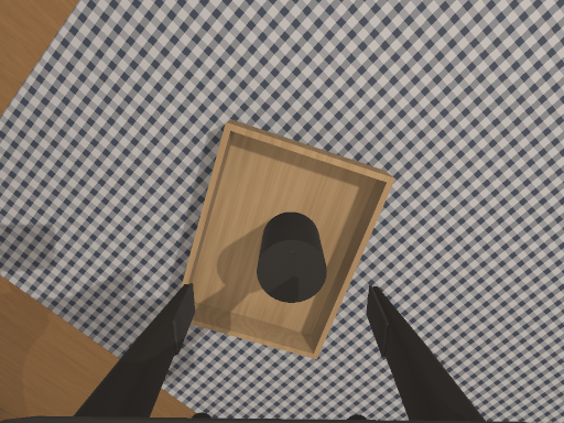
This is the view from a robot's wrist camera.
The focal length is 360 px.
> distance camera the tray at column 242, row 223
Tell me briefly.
0.264 meters from the camera.
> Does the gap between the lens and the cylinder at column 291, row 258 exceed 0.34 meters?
no
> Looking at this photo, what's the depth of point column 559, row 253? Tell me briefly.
It's roughly 0.272 meters from the lens.
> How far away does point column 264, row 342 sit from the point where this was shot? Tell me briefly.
Maybe 0.269 meters.
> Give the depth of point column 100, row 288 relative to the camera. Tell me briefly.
0.286 meters or so.
